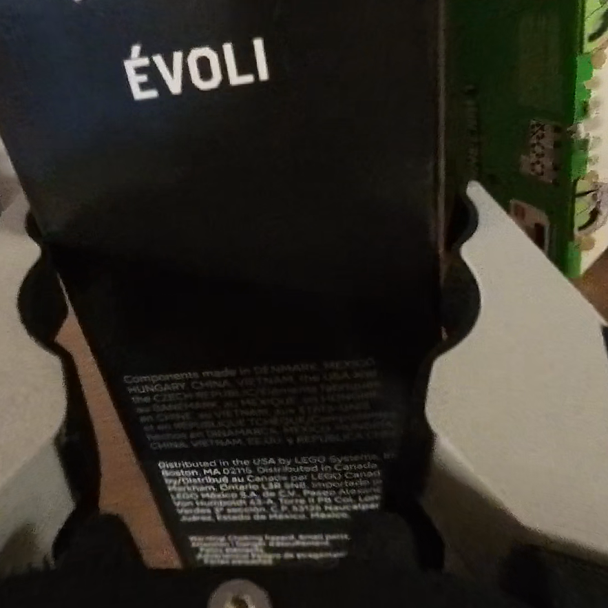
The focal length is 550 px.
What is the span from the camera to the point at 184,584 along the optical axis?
5.6 centimetres

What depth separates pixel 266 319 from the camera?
11.0 centimetres

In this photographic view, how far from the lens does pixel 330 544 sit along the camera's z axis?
149 mm

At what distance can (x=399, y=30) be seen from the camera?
79mm

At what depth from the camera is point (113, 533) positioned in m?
0.06

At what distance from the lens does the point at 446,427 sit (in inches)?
2.98

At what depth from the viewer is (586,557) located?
0.07 metres
